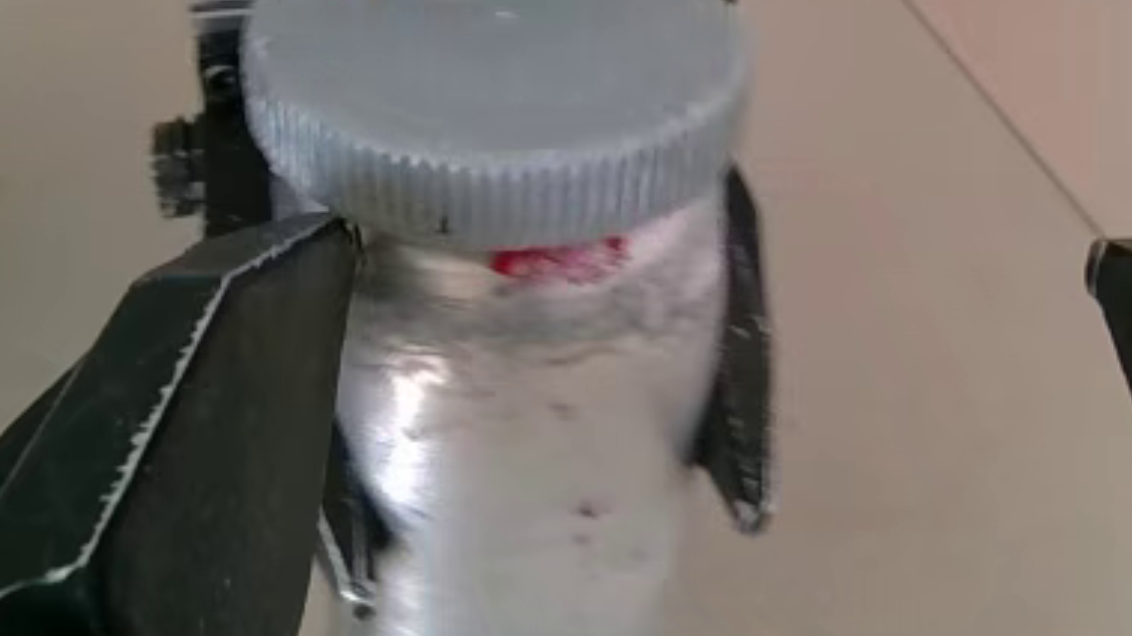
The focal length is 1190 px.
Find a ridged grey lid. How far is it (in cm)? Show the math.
Pixel: (473, 82)
Edges: (246, 83), (748, 83)
Apparent span = 748 - 246 = 502 px
True span ~ 4.5 cm
Distance = focal length * true span / apparent span = 1190 * 4.5 / 502 = 10.7 cm
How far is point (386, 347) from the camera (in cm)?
11.0
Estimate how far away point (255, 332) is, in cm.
7.7
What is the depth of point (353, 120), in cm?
9.9
